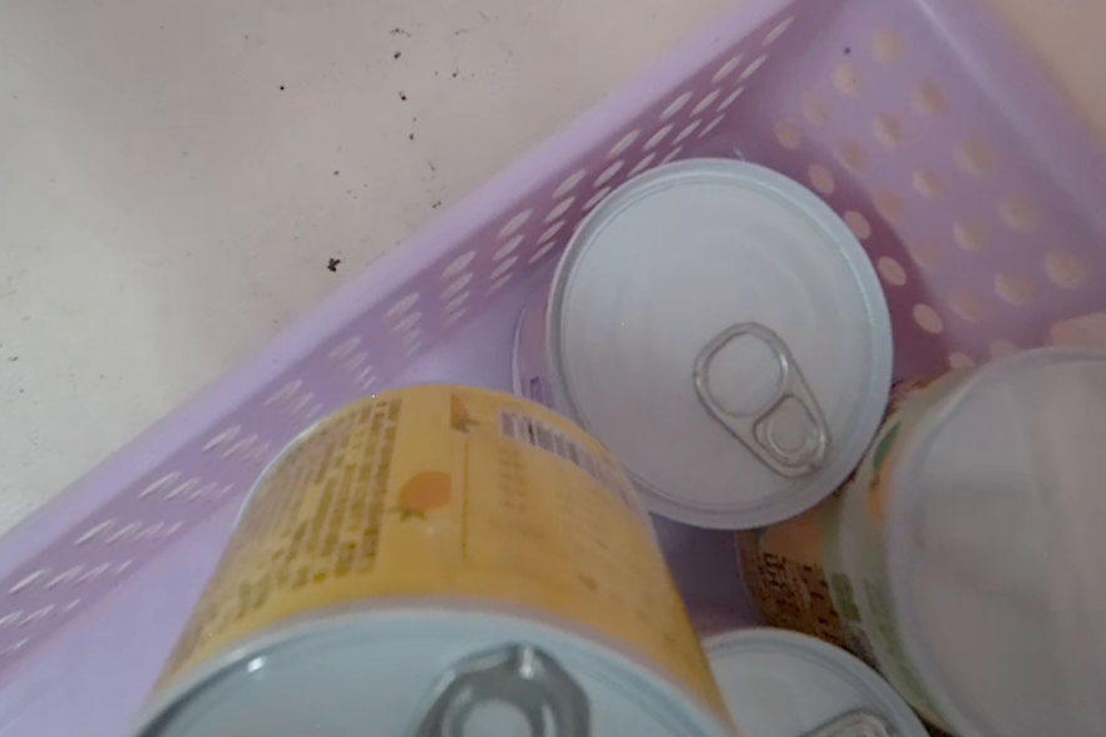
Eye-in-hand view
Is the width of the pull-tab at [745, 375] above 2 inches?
no
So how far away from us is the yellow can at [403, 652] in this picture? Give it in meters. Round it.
Close to 0.09 meters.
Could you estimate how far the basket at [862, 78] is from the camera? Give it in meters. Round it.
0.20 meters from the camera.
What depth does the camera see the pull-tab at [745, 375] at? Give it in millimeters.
Approximately 182 millimeters.
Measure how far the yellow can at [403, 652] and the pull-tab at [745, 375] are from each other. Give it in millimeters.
Close to 119 millimeters.
